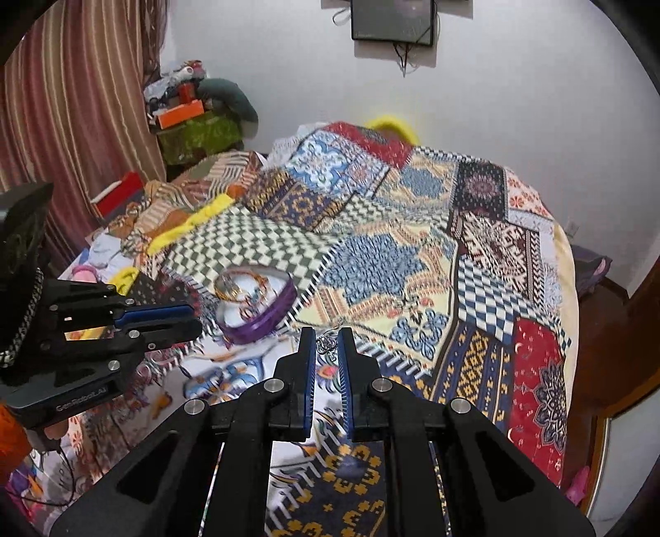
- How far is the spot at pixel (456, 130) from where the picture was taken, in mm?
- 1011 millimeters.
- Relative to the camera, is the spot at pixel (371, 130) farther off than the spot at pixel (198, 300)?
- Yes.
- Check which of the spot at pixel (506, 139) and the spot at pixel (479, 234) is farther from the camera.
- The spot at pixel (506, 139).
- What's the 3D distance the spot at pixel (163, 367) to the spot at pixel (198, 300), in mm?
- 110 millimeters.
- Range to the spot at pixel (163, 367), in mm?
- 240 millimeters.
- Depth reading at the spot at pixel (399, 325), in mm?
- 238 millimeters.
